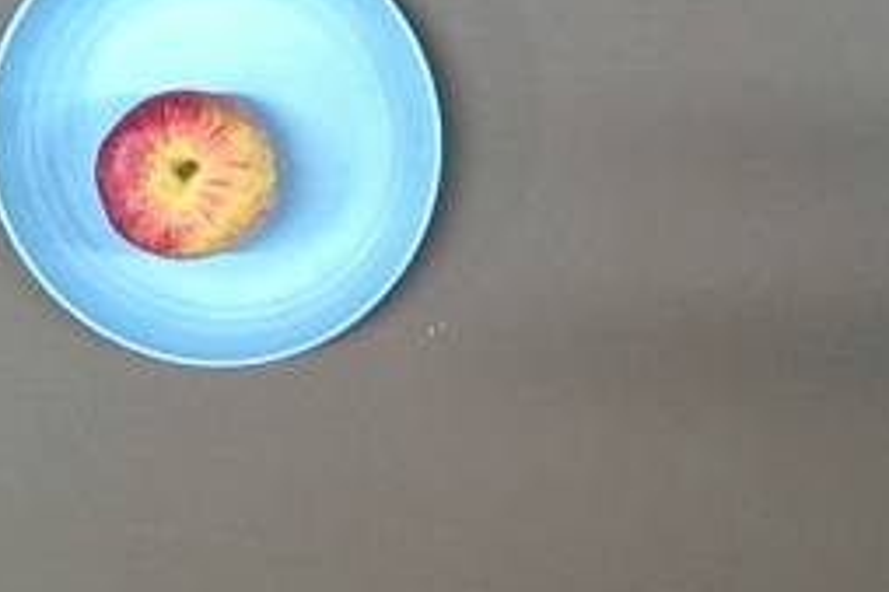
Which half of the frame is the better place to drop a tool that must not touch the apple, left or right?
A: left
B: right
B

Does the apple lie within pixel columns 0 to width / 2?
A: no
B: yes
B

